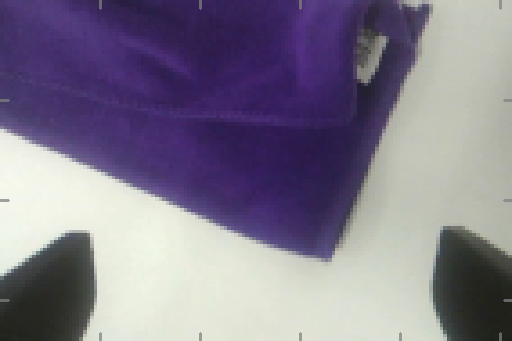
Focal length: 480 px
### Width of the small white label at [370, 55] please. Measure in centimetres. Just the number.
1.2

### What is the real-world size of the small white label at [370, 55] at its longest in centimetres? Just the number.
2.3

